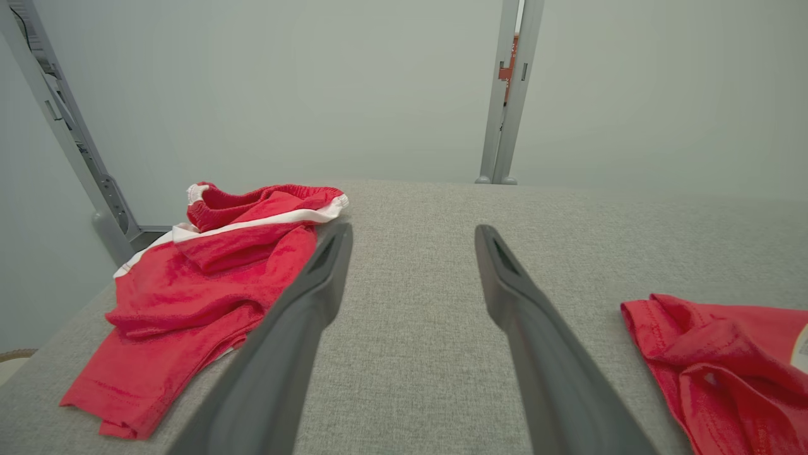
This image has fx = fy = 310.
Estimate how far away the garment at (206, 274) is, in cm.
25.4
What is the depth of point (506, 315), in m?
0.080
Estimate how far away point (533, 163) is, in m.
0.760
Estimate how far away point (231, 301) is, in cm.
22.1
